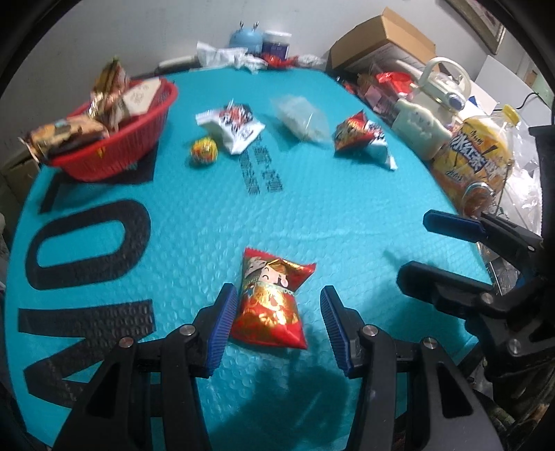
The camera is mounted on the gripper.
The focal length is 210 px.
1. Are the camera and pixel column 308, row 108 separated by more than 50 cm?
No
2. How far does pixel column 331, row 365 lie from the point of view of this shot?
12 cm
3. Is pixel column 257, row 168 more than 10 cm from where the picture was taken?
Yes
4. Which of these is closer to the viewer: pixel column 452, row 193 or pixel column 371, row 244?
Pixel column 371, row 244
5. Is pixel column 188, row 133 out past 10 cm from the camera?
Yes
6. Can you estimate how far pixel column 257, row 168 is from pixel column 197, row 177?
6 cm
